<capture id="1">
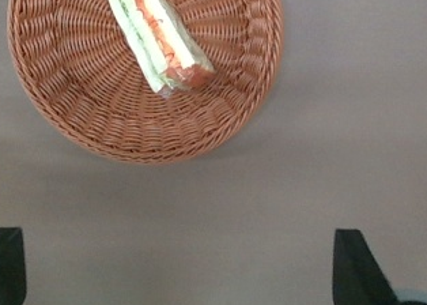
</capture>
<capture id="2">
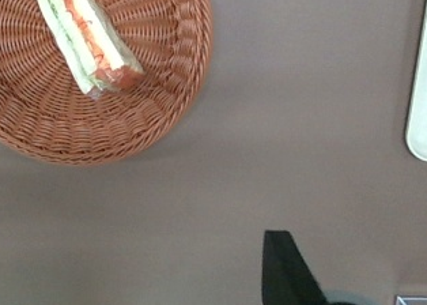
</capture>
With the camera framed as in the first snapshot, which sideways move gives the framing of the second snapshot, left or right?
right
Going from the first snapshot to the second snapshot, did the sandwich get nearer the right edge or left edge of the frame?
left edge
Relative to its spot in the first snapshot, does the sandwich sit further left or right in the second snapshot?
left
